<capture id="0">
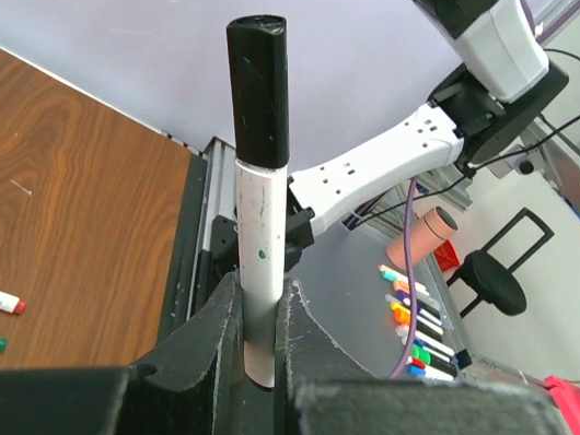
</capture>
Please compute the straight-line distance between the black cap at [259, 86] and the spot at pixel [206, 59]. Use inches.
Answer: 24.4 inches
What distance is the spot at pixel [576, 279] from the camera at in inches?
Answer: 81.9 inches
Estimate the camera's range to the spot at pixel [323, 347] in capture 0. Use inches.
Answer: 3.4 inches
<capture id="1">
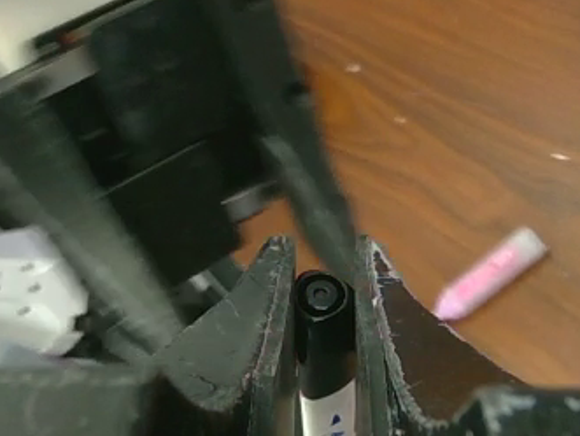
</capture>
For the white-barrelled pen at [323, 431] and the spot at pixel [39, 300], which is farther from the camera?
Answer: The spot at pixel [39, 300]
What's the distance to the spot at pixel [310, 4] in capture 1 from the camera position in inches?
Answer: 28.4 inches
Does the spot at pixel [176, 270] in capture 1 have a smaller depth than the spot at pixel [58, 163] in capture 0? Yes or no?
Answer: Yes
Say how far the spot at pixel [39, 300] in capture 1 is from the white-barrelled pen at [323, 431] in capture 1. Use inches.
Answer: 15.8 inches
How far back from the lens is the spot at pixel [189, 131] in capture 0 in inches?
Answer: 28.8 inches
